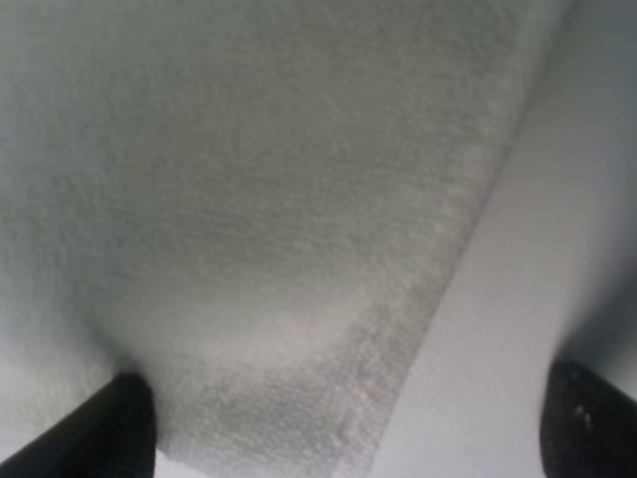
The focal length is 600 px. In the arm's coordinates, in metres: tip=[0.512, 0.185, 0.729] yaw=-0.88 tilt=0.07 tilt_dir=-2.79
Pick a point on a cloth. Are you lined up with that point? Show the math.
Cloth: at (246, 183)
Spot straight below the gripper: (340, 389)
Error right in the picture ≈ -0.016 m
Error up in the picture ≈ 0.045 m
Picture right, in the arm's axes = (cos(yaw), sin(yaw)) = (cos(-0.88), sin(-0.88)) = (0.637, -0.771)
Picture up, in the arm's axes = (-sin(yaw), cos(yaw)) = (0.771, 0.637)
Move = error right * picture right + error up * picture up = -0.016 * (0.637, -0.771) + 0.045 * (0.771, 0.637) = (0.025, 0.041) m
New position = tip + move = (0.512, 0.185) + (0.025, 0.041) = (0.537, 0.226) m
Length of the move = sqrt(0.025^2 + 0.041^2) = 0.048 m
Lined up (within 0.02 m)? 0.048 >= 0.02, so no
